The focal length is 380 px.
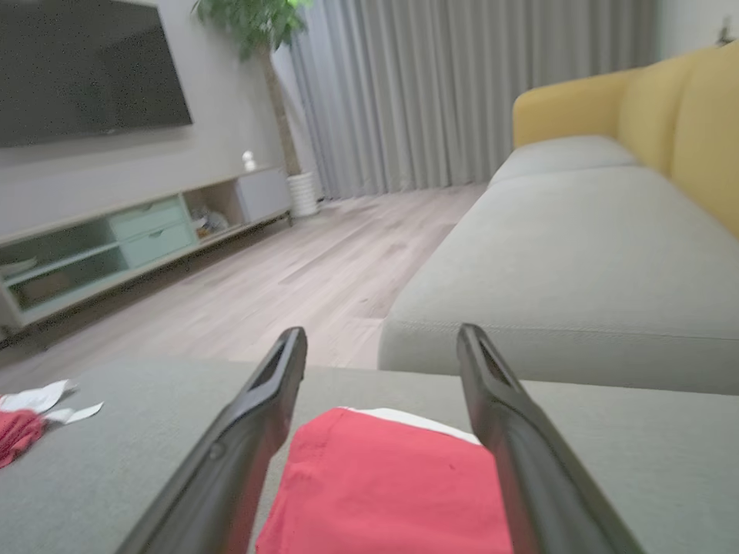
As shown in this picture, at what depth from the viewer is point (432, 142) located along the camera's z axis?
3.588 metres

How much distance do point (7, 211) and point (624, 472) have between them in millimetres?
2586

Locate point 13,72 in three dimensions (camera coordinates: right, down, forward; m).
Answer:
(-1.689, -0.972, 1.818)

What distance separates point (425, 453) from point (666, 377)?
0.394 metres

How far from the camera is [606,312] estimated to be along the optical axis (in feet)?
1.576

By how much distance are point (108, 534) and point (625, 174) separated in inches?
54.96

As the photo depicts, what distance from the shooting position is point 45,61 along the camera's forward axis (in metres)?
1.938

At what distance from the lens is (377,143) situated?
3805 mm

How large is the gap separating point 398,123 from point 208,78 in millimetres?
1628

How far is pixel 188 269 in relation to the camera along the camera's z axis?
255.0 cm

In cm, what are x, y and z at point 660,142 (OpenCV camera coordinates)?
(98.3, -45.6, 127.8)

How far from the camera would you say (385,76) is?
3552 millimetres

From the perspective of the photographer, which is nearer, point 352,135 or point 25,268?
point 25,268

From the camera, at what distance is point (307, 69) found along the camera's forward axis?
12.538 feet

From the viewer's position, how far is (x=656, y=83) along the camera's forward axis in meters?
1.387

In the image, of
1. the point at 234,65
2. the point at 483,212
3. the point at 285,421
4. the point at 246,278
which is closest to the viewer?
the point at 285,421

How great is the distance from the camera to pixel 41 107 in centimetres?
192.0

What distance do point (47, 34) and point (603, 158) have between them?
8.843ft

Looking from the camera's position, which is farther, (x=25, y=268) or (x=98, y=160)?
(x=98, y=160)

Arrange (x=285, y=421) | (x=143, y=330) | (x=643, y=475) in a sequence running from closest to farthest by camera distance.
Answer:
1. (x=285, y=421)
2. (x=643, y=475)
3. (x=143, y=330)

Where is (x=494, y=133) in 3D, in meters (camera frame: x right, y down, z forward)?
(1.078, -1.233, 3.347)

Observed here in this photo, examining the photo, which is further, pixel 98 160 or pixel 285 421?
pixel 98 160

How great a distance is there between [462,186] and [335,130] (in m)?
1.405
